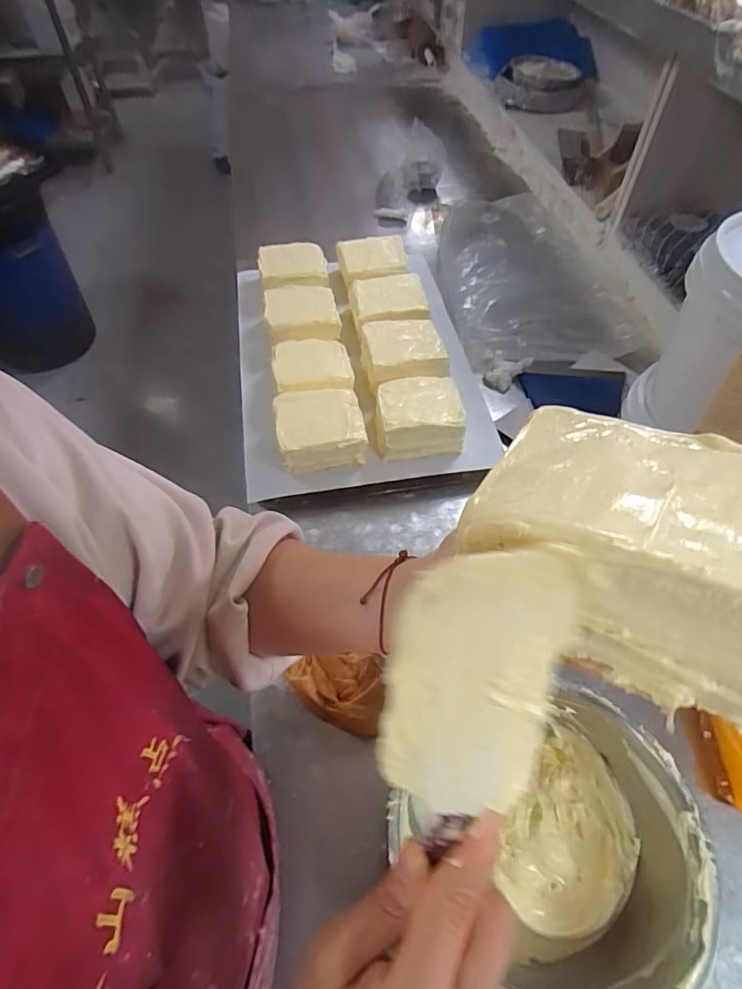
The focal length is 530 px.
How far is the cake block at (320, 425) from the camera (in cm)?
78.6
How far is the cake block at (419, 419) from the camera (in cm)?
80.3
